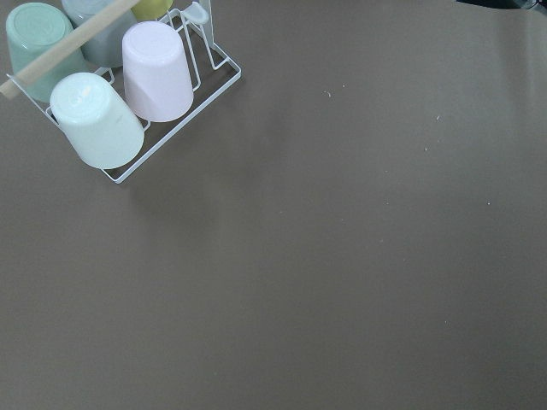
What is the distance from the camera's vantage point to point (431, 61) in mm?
602

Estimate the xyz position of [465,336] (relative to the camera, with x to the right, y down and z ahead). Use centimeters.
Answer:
(25.3, 17.2, 52.5)

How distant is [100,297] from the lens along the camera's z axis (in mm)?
487

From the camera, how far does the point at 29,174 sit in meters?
0.507

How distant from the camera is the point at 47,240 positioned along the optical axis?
49.3 centimetres

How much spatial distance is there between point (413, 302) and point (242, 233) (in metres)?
0.244

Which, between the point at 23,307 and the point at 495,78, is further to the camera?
the point at 495,78

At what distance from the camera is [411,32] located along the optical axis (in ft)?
1.996

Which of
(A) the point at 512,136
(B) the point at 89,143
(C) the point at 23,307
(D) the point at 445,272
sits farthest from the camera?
(A) the point at 512,136

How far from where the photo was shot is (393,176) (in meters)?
0.559

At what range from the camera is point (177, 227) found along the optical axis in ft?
1.685

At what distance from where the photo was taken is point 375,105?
0.578 metres

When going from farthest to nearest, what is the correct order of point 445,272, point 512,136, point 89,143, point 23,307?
1. point 512,136
2. point 445,272
3. point 23,307
4. point 89,143

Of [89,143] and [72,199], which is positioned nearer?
[89,143]

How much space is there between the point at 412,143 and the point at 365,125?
0.238ft

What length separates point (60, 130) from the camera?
0.522 meters

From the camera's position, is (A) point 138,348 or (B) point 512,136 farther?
(B) point 512,136

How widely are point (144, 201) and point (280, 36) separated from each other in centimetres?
30.9

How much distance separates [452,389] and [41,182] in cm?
59.0

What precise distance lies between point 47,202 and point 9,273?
0.095 metres

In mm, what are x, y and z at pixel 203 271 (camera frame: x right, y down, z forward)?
(-89, 81, 506)

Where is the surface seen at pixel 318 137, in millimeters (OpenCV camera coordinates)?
(62, -98, 559)

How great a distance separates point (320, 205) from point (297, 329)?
165mm
